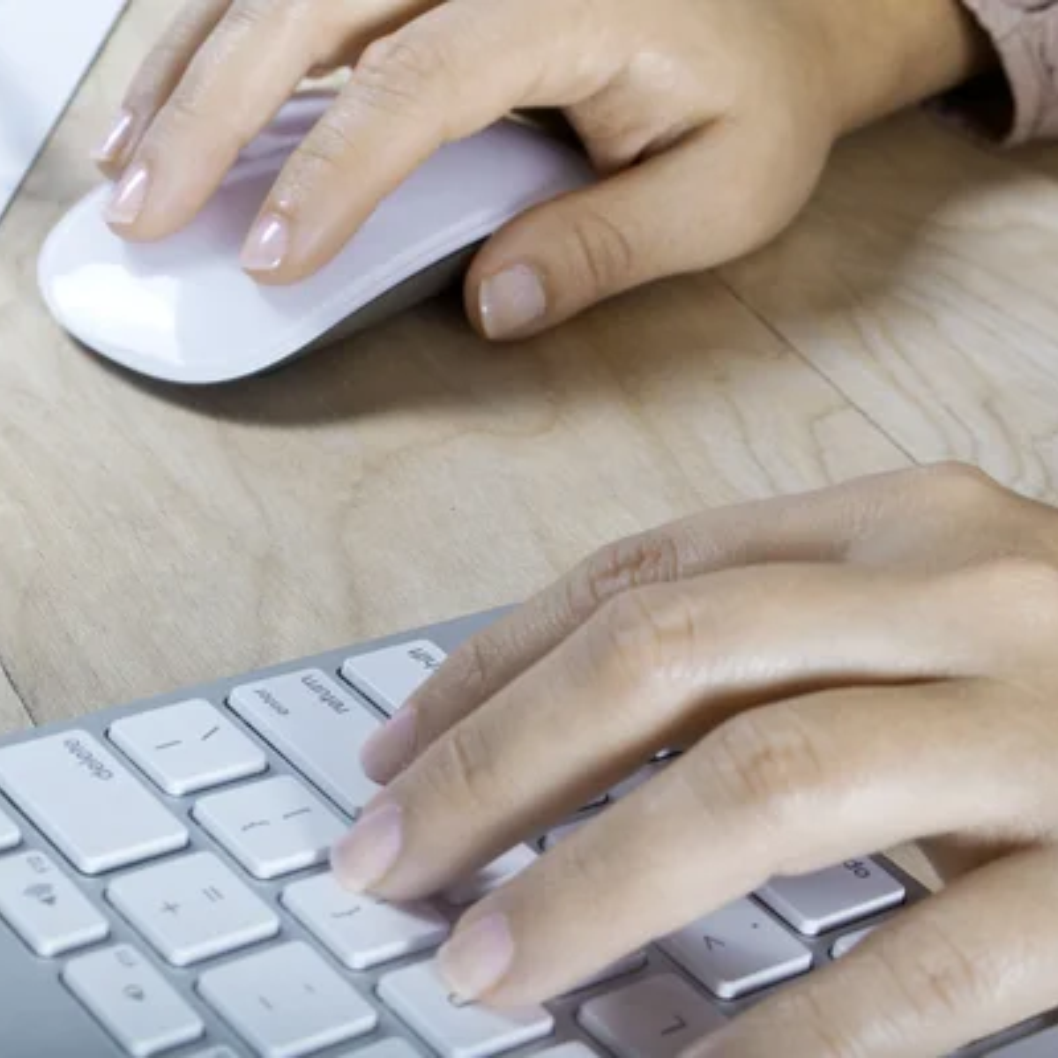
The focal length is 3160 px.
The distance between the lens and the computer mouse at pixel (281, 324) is 20 in.
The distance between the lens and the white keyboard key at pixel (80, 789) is 16 in.
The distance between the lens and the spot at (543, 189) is 22 in.
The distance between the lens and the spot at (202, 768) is 16 in.
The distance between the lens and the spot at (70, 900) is 15 in.
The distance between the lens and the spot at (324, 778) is 16 in.
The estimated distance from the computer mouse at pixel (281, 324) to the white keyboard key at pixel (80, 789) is 5 in.
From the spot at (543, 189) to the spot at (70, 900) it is 8 in.
